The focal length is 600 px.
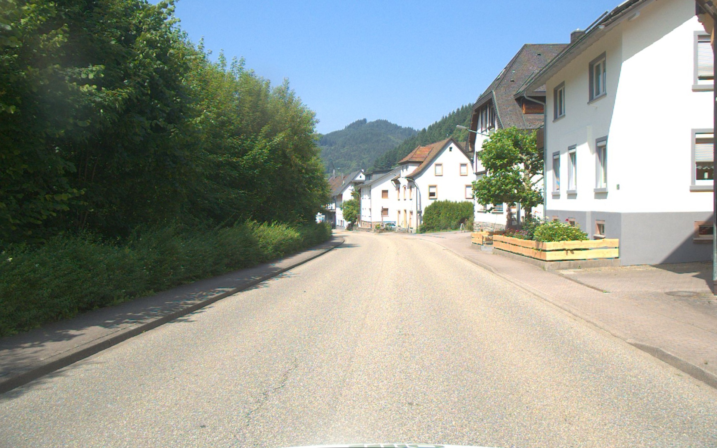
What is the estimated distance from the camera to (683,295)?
1265cm

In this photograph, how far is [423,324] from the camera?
30.7 ft

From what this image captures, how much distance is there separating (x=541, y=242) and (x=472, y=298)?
7.93 meters

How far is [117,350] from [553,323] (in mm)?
6576

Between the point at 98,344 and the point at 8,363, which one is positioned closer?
the point at 8,363

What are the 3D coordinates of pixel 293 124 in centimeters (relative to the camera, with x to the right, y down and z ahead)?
(-437, -562, 3709)

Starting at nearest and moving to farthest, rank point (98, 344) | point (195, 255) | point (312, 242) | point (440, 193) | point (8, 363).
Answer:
point (8, 363), point (98, 344), point (195, 255), point (312, 242), point (440, 193)

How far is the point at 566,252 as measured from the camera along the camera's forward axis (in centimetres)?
1901

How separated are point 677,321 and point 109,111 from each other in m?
12.2

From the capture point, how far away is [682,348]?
709 cm

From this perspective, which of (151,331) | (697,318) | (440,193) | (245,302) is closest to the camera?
(151,331)

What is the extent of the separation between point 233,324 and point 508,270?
11.4 meters

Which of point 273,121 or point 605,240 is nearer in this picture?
point 605,240

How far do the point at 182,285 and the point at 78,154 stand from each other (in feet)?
13.4

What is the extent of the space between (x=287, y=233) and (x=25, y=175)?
18.6m

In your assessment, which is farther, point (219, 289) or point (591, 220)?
point (591, 220)

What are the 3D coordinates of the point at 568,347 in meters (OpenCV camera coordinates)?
(2.61, 1.55, 7.70)

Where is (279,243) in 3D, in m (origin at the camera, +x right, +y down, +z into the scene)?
(-3.74, 0.96, 26.36)

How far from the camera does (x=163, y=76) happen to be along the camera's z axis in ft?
51.6

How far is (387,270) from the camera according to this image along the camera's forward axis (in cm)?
1989

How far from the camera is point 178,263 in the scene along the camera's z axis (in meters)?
14.5

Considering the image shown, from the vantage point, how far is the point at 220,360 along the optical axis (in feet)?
24.0

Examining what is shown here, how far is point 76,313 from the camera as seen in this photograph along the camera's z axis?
404 inches
